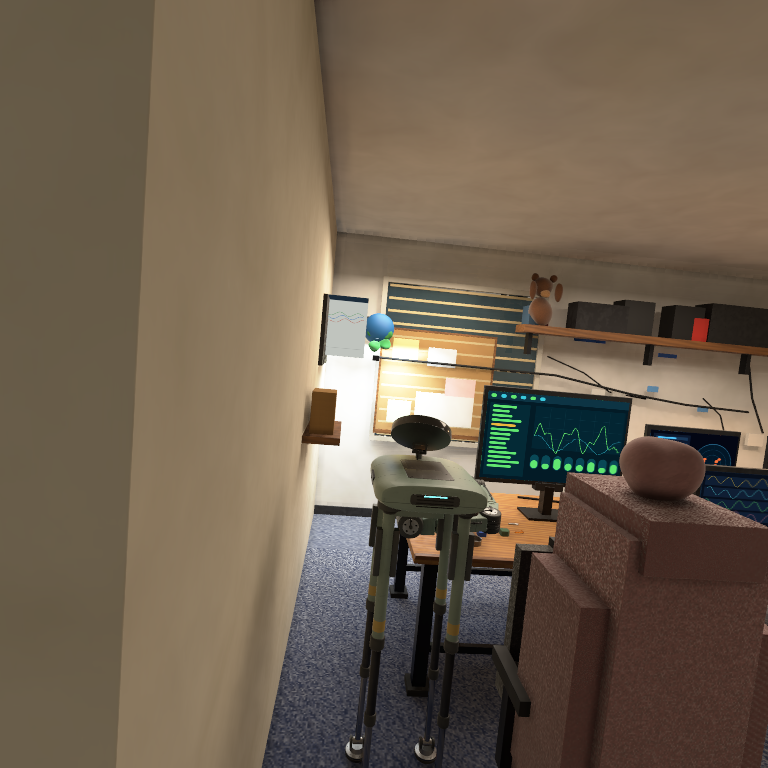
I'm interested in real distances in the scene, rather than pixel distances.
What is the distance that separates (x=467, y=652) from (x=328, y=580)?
127.7 centimetres

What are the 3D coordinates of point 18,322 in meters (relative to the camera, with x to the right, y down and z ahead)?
(-0.342, -0.057, 0.433)

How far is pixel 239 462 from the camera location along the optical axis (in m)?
0.947

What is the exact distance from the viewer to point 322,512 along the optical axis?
4.638m

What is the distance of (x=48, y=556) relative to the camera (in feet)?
1.486

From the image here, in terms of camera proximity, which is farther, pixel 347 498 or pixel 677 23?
pixel 347 498

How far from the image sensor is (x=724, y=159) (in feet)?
7.407

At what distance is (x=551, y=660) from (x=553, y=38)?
1939mm

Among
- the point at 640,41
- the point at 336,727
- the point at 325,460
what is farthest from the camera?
the point at 325,460

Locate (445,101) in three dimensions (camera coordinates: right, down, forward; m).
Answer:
(0.262, -1.202, 1.970)

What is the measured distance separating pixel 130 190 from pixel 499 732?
187.7 cm

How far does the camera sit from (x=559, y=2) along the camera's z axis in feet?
4.505

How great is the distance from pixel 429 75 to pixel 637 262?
3.610m

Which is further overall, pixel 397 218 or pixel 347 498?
pixel 347 498

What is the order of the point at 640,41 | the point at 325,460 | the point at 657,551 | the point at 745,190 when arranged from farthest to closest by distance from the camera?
the point at 325,460, the point at 745,190, the point at 640,41, the point at 657,551

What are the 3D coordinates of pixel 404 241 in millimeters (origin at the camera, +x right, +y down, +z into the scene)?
(199, -1382, 4488)

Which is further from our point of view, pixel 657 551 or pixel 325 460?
pixel 325 460

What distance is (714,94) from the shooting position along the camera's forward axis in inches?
68.83

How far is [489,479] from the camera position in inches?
113.59

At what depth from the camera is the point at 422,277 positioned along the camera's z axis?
14.865 feet

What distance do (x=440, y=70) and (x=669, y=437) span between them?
2.612 meters

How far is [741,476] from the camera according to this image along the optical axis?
8.601 feet

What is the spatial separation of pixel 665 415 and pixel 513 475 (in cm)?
291.2
